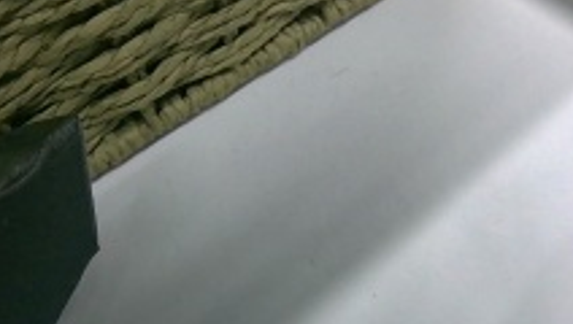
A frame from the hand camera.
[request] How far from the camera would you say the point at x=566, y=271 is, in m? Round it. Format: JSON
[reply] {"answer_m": 0.12}
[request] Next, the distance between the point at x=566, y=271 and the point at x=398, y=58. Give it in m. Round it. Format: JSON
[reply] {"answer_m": 0.07}
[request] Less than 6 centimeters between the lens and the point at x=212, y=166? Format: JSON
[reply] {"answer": false}
